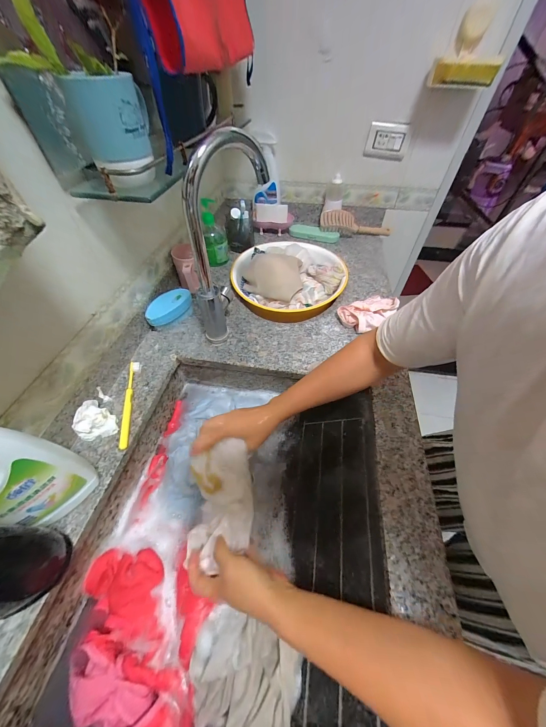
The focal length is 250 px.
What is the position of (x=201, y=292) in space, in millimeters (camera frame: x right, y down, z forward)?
(-131, -131, 466)

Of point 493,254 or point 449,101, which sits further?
point 449,101

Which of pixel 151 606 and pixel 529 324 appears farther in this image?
pixel 151 606

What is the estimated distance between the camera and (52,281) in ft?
1.183

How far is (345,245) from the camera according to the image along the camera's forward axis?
2.692 feet

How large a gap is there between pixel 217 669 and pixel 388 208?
3.706 feet

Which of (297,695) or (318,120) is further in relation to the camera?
(318,120)

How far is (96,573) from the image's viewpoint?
363 mm

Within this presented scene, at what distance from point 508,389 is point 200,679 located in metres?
0.480

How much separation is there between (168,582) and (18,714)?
7.10 inches

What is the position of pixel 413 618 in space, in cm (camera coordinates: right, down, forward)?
(15.8, 28.8, 28.4)

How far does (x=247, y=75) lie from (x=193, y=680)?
109.5 cm

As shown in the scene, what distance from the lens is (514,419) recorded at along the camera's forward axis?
0.695 feet

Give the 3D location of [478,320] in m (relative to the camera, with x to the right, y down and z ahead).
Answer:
(0.181, -0.038, 0.223)

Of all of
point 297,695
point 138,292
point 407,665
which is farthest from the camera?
point 138,292

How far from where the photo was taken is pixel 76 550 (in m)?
0.332

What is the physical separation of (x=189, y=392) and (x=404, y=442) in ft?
1.494

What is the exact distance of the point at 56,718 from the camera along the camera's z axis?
30.6 centimetres

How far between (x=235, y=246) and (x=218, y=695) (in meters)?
0.898

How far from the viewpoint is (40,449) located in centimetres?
28.3

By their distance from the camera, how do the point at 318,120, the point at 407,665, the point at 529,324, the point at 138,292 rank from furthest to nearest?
the point at 318,120 → the point at 138,292 → the point at 407,665 → the point at 529,324

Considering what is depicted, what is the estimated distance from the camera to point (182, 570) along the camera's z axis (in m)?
0.376

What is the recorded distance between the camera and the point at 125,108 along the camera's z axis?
0.937 feet
